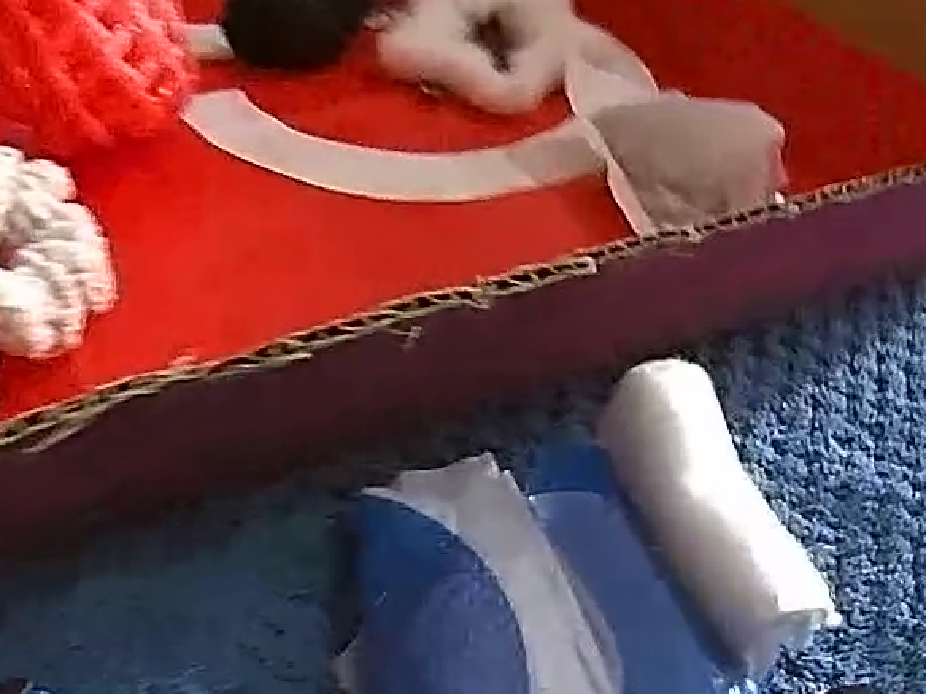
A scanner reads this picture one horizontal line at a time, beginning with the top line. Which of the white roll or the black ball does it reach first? the black ball
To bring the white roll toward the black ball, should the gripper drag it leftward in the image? yes
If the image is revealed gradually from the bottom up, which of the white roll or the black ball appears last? the black ball
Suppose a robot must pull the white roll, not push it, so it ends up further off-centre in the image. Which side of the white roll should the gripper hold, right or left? right
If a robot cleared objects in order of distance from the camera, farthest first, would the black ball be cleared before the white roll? yes
